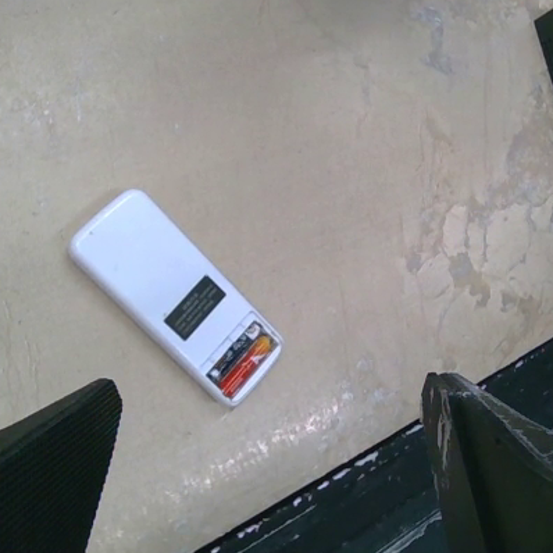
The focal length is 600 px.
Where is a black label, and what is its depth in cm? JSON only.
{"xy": [204, 296], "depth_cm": 34.4}
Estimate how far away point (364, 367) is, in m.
0.41
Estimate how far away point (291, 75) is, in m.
0.41
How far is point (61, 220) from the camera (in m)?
0.33
